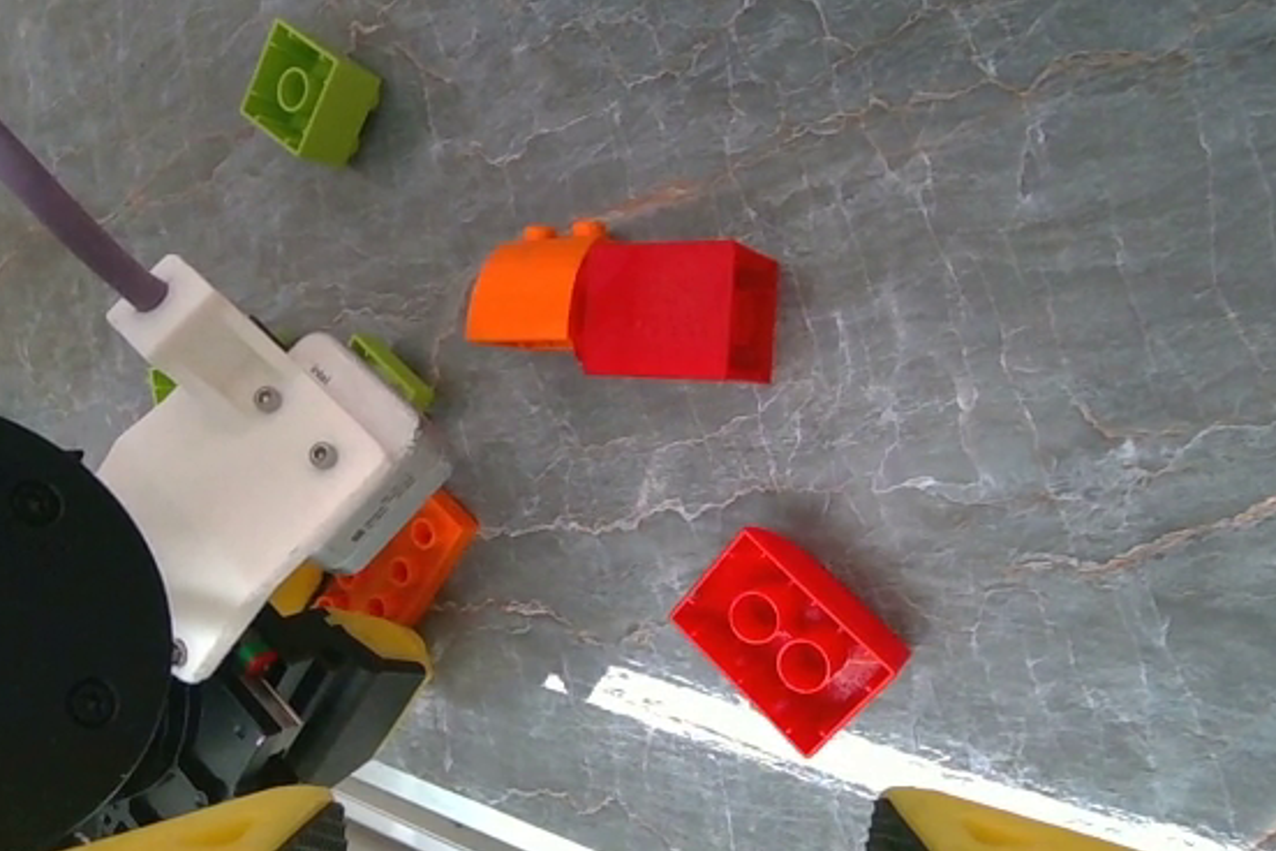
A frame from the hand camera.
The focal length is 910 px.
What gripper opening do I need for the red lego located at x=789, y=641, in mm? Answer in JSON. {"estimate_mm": 47}
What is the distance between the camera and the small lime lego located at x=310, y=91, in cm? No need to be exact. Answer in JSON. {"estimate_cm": 27}
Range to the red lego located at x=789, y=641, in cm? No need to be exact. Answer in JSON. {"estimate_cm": 21}
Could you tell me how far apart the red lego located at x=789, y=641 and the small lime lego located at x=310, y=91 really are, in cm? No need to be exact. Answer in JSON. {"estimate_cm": 21}
